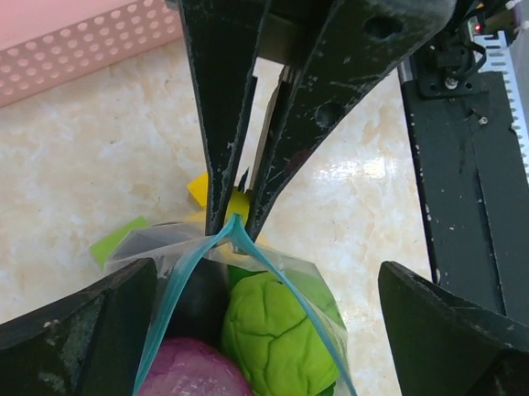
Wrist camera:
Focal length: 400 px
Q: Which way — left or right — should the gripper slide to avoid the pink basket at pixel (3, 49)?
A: Right.
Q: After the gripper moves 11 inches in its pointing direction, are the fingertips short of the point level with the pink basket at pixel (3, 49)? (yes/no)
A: No.
